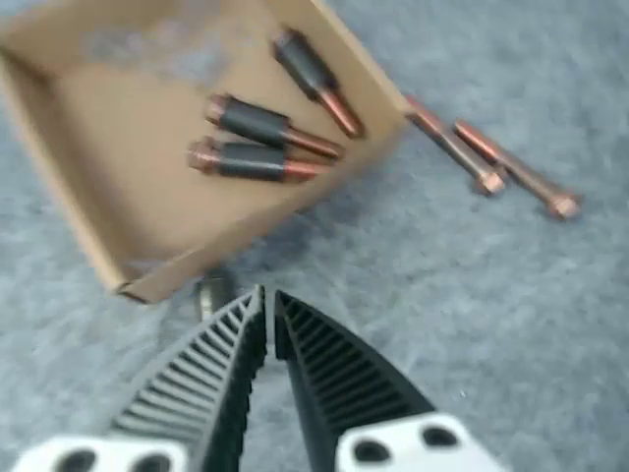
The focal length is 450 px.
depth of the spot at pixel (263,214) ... 18.1 centimeters
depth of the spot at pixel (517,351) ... 19.6 centimeters
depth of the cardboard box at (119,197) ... 20.4 centimeters
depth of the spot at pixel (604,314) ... 19.3 centimeters
